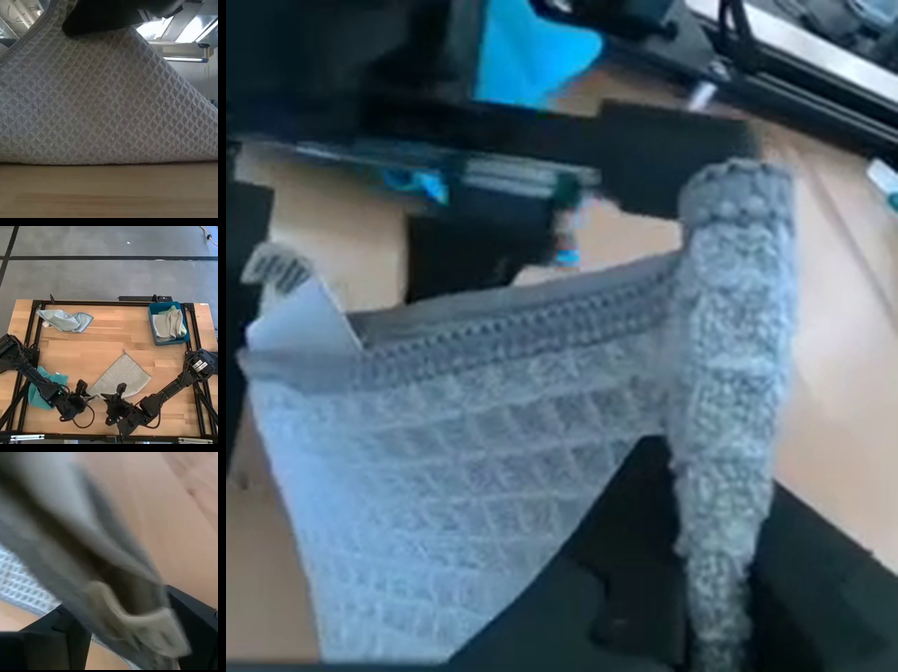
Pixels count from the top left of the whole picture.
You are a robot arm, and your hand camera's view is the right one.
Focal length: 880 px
> In terms of distance from the camera, does pixel (256, 17) exceed pixel (801, 47)?
No
> Pixel (871, 283) and pixel (599, 142): which one is nearer to the camera?
Pixel (599, 142)
> i need the depth for pixel (762, 412)
8.7 cm
> Could you check which is nearer to the camera, pixel (815, 619) or pixel (243, 648)?
Pixel (815, 619)
